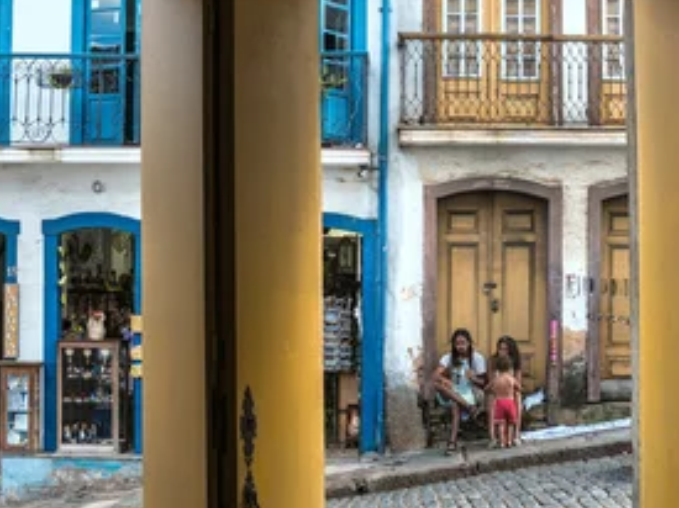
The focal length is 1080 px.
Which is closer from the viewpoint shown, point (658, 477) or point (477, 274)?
point (658, 477)

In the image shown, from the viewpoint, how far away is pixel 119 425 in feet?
39.7

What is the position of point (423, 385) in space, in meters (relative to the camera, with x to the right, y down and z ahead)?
(0.98, 1.54, 12.44)

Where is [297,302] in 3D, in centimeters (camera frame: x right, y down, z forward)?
(-13, 15, 330)

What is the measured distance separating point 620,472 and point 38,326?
668 centimetres

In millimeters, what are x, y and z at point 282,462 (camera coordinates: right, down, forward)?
(-169, 622, 3180)

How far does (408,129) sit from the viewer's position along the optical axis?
41.1 ft

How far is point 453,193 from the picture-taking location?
12.8m

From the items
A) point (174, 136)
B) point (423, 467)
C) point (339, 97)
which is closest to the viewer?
point (174, 136)

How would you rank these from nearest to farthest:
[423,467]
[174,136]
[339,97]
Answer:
[174,136] < [423,467] < [339,97]

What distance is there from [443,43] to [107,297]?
507 cm

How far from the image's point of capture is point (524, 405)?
12630 mm

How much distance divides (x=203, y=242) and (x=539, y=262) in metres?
10.3

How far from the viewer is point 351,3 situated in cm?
1283

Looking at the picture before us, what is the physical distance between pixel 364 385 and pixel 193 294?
952 centimetres

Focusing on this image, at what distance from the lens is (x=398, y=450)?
12.3 meters

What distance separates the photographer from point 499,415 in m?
11.8

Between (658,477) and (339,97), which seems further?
(339,97)

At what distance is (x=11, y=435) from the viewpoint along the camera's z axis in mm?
12152

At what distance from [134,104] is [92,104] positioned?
48 cm

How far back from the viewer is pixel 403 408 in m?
12.4

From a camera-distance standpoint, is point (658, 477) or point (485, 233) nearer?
point (658, 477)

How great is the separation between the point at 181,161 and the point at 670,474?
1.67m
